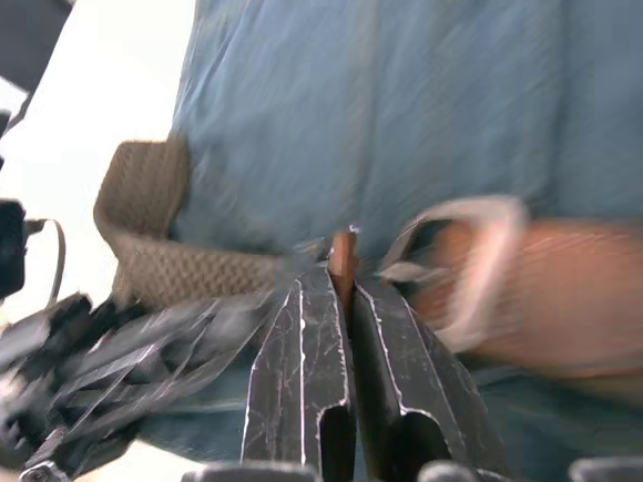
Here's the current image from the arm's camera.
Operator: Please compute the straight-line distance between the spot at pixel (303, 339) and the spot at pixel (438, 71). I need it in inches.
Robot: Roughly 4.8 in in a straight line.
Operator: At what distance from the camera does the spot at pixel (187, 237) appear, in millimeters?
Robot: Somewhere near 221 mm.
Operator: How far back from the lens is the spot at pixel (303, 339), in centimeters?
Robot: It's about 7.0 cm away.
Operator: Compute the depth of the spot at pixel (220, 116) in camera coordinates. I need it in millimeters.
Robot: Close to 243 mm.
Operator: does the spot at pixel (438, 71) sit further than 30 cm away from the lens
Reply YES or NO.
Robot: NO
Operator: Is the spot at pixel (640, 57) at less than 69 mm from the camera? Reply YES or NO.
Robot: NO
